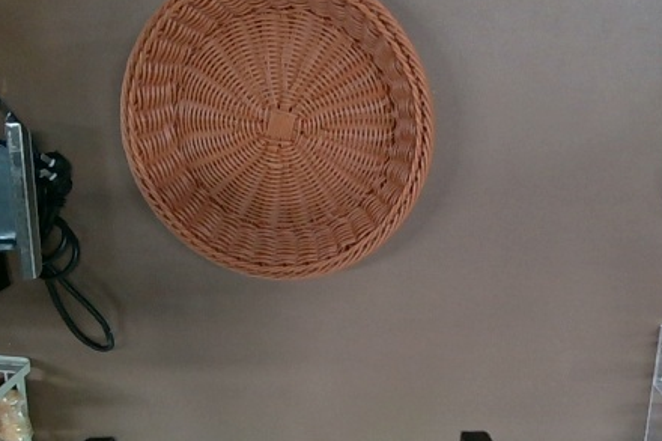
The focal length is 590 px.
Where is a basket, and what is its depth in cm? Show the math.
Location: (279, 119)
Opposite edges: (122, 118), (432, 118)
Apparent size = 432 - 122 = 310 px
Physical size ~ 29.0 cm
Depth = focal length * physical size / apparent size = 590 * 29.0 / 310 = 55.2 cm
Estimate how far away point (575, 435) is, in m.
0.698
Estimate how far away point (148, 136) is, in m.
0.566
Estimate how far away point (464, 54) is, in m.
0.566
